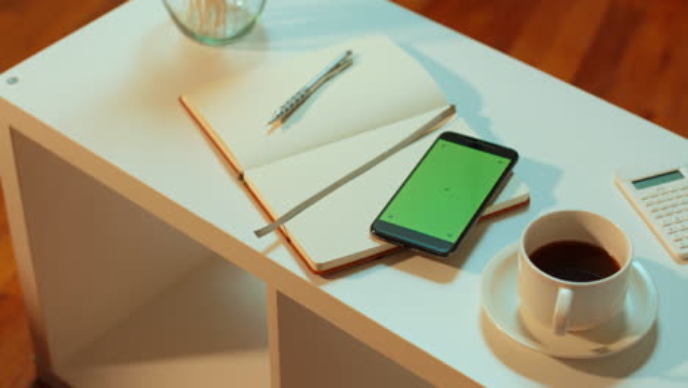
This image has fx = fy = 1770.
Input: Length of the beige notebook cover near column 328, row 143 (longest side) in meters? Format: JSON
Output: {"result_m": 0.32}
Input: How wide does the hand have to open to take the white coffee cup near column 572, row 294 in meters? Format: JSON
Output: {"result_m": 0.09}
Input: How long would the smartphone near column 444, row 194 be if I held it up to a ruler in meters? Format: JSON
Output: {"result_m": 0.14}
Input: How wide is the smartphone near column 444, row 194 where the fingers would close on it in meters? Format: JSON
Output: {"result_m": 0.08}
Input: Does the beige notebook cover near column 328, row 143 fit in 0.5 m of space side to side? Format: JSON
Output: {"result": true}
